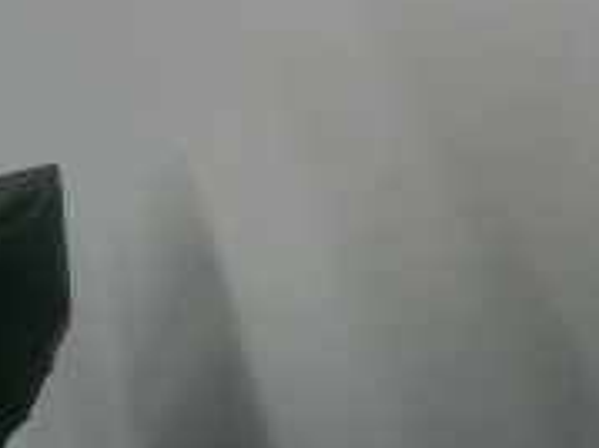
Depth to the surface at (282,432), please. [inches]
Roughly 4.7 in
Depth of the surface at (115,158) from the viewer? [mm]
Roughly 144 mm
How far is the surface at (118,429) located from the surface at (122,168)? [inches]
Roughly 1.9 in
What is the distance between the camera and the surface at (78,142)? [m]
Roughly 0.146 m
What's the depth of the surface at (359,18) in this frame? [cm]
Roughly 15.4 cm
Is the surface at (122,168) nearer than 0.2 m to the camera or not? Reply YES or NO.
YES
